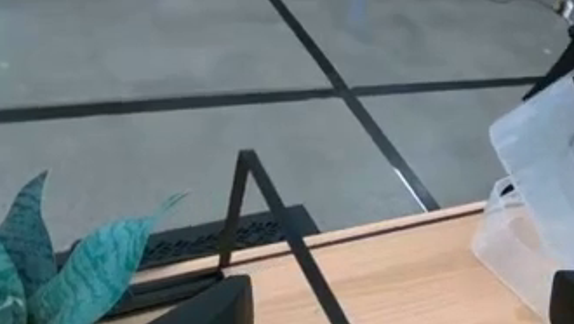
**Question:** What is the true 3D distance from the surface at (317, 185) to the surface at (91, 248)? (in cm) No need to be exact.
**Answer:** 165 centimeters

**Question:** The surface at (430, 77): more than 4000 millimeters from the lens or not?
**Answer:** no

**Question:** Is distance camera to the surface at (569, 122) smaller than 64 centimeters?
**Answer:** yes

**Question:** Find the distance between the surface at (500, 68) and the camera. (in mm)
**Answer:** Its depth is about 2999 millimeters.

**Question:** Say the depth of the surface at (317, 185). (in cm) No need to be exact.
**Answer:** That's 197 centimeters.

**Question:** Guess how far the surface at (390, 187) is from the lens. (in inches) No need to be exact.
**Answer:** Somewhere near 80 inches.

